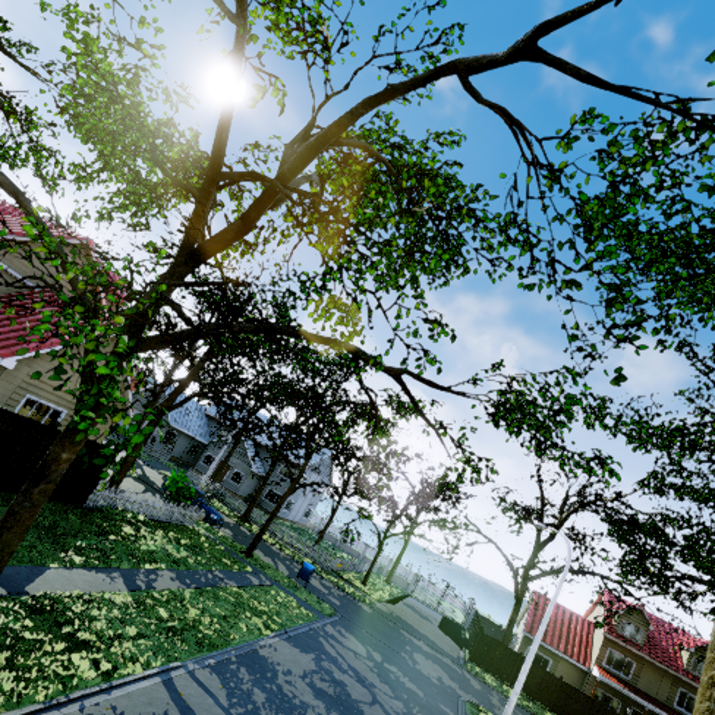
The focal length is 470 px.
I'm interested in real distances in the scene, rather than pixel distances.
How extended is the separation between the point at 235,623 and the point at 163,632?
3.78 metres

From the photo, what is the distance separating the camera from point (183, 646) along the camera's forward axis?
11.2 metres

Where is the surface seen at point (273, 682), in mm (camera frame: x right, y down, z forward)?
(-2281, 8783, 12136)

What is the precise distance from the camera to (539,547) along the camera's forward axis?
3636cm

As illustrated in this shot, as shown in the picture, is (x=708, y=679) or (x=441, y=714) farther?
(x=441, y=714)

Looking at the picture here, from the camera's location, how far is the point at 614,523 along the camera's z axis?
3039 cm

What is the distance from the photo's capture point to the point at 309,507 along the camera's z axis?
185 ft

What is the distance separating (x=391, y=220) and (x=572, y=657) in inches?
1633

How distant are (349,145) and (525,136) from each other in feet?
10.3

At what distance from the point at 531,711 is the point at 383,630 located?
10583 millimetres

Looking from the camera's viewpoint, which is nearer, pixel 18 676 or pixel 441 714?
pixel 18 676

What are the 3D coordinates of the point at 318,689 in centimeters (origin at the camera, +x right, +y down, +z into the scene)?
(-115, 983, 1325)

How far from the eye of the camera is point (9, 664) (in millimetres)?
7482

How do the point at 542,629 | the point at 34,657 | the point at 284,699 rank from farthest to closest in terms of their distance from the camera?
the point at 542,629 > the point at 284,699 > the point at 34,657

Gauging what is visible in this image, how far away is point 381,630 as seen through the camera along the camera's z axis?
25728mm

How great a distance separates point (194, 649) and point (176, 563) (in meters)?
5.98

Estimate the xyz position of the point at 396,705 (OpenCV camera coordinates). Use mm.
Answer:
(1339, 12043, 15429)

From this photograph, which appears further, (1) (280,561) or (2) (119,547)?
(1) (280,561)

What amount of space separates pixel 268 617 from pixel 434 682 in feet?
32.6

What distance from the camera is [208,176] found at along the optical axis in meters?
7.95

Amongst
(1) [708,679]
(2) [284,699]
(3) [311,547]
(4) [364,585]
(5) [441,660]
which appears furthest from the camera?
(3) [311,547]

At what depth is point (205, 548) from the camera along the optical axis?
70.0 ft

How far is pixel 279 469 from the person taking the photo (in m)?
50.8
